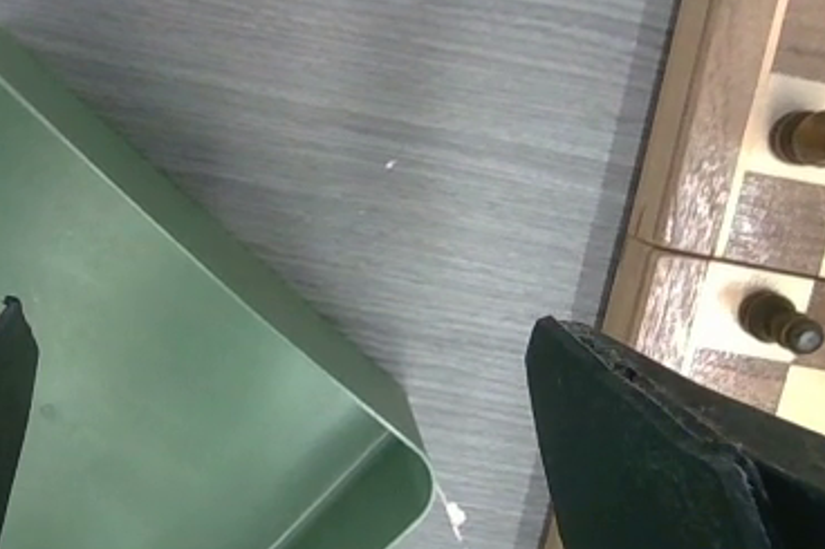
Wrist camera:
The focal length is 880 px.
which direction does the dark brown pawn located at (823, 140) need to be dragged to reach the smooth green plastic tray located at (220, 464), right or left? left
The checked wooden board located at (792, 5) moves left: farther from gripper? No.
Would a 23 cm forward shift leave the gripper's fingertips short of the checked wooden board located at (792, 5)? No.
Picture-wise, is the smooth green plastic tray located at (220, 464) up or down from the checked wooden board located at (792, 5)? down
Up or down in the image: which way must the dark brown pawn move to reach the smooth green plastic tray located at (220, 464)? down
